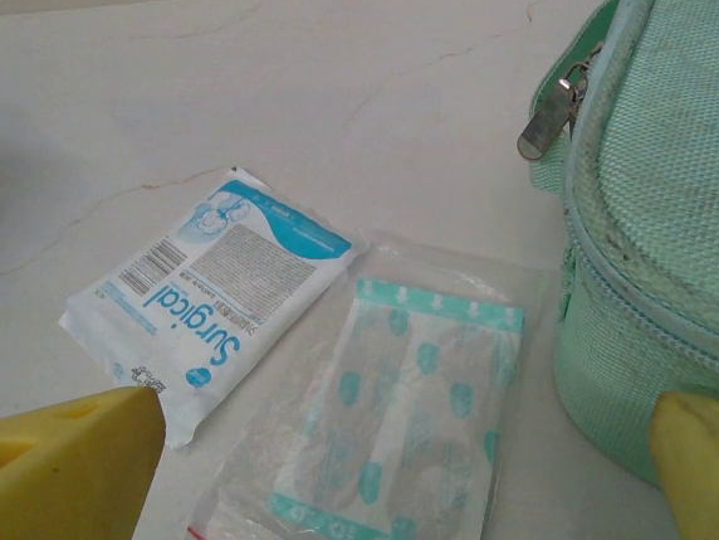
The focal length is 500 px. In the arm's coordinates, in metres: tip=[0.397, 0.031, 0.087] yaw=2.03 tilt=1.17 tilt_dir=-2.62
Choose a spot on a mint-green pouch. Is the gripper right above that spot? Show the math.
Mint-green pouch: at (669, 326)
Going straight down, the gripper lands at: (439, 500)
Offset right in the picture ≈ 0.046 m
Offset up in the picture ≈ 0.007 m
Picture right, in the arm's axes = (cos(yaw), sin(yaw)) = (cos(2.03), sin(2.03)) = (-0.443, 0.896)
Picture up, in the arm's axes = (-sin(yaw), cos(yaw)) = (-0.896, -0.443)
Move = offset right * picture right + offset up * picture up = 0.046 * (-0.443, 0.896) + 0.007 * (-0.896, -0.443) = (-0.027, 0.038) m
New position = tip + move = (0.397, 0.031) + (-0.027, 0.038) = (0.370, 0.069) m
Length of the move = sqrt((-0.027)^2 + 0.038^2) = 0.047 m
Lined up (within 0.02 m)? 0.047 >= 0.02, so no
